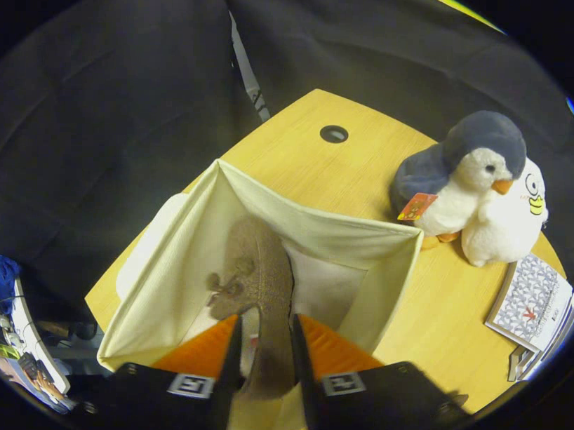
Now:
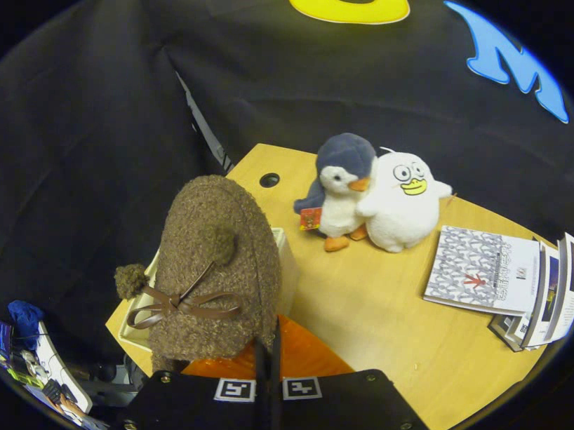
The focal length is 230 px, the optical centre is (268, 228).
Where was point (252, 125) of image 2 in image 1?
[313, 67]
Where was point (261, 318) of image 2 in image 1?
moved
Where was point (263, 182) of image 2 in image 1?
[324, 135]
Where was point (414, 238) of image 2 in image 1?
[510, 259]
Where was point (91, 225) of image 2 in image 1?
[83, 167]
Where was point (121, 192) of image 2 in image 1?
[126, 127]
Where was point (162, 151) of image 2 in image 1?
[188, 81]
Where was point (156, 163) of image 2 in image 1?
[178, 96]
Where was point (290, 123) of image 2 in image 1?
[366, 75]
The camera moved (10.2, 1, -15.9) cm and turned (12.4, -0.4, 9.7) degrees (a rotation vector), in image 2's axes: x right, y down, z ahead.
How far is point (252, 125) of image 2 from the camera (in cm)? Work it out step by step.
In image 1: (313, 67)
Lens distortion: too large to triangulate
Depth ≈ 71.1 cm
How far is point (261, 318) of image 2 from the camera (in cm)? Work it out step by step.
In image 1: it moved, so can't triangulate
Depth ≈ 11.0 cm
